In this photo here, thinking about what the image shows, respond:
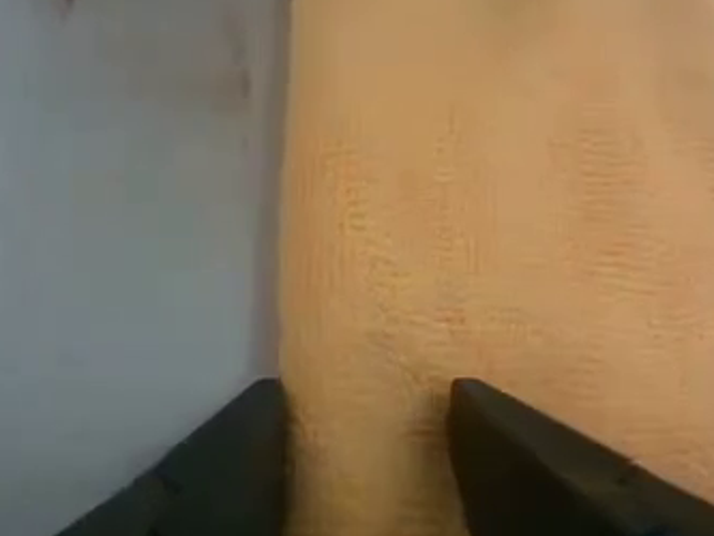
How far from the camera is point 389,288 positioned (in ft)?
0.371

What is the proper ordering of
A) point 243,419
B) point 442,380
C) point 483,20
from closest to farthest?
1. point 243,419
2. point 442,380
3. point 483,20

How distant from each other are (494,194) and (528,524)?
0.059m

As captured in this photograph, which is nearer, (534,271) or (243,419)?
(243,419)

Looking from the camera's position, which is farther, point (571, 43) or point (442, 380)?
point (571, 43)

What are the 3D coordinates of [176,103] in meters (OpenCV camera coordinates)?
(-0.030, -0.027, 0.114)

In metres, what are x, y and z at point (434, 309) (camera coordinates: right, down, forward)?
(0.012, 0.007, 0.114)

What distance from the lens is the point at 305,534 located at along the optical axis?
9.7 centimetres

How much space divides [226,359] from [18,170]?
0.140 ft

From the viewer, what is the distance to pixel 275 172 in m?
0.115

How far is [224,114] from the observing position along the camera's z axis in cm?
11.6

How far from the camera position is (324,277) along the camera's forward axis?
0.364ft

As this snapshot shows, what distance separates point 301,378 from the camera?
104 mm

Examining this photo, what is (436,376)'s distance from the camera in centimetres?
11.0

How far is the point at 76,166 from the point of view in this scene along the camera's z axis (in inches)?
4.17

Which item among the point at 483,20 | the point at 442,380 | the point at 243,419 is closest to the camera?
the point at 243,419

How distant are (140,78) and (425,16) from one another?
0.183ft

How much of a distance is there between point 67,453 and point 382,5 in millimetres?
96

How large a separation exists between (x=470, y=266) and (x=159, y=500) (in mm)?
70

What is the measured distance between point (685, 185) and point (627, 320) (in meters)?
0.032

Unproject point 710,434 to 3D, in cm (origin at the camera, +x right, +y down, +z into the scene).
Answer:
(5.9, 2.8, 12.2)

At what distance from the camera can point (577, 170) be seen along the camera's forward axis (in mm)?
133

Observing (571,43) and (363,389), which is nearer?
(363,389)
